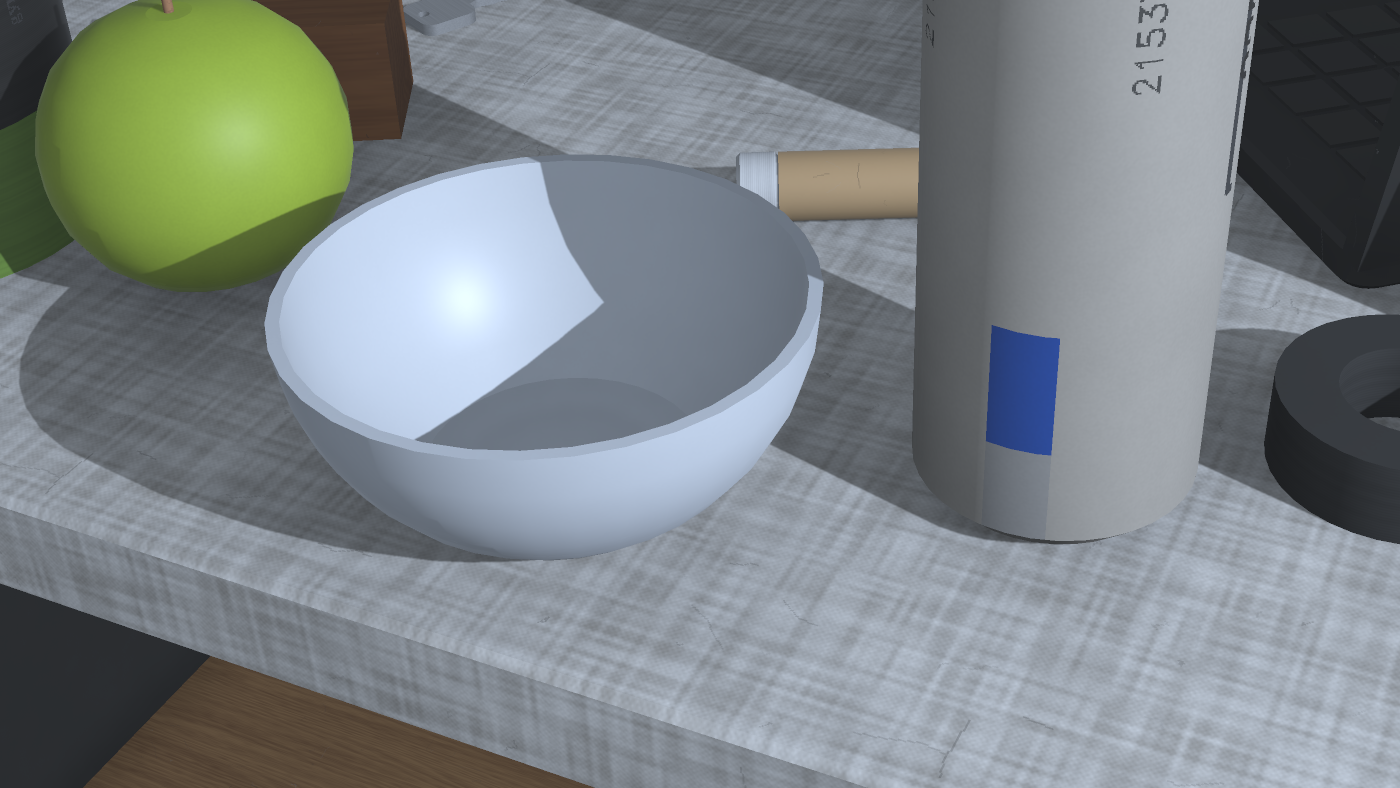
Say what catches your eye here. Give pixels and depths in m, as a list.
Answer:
- key (442, 15): 0.638 m

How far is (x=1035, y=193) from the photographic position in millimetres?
367

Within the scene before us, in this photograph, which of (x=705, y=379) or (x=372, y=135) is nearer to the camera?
(x=705, y=379)

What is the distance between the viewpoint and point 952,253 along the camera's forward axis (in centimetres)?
38.8

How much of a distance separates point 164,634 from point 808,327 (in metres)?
0.17

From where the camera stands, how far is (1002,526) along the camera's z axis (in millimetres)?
415

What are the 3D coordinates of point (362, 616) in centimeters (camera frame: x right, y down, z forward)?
(-7.0, 4.6, 41.4)

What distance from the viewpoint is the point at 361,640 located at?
0.42m

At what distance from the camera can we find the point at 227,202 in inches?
18.76

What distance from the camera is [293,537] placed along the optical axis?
1.424ft

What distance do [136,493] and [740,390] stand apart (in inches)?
5.95

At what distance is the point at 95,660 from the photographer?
3.923ft

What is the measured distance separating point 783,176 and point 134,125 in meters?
0.16

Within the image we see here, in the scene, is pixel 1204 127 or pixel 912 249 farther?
pixel 912 249

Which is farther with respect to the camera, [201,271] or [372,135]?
[372,135]

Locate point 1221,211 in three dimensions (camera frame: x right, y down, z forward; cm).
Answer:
(10.0, -3.5, 38.2)

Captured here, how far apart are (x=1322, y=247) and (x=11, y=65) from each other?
13.17 inches

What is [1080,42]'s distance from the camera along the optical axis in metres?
0.35
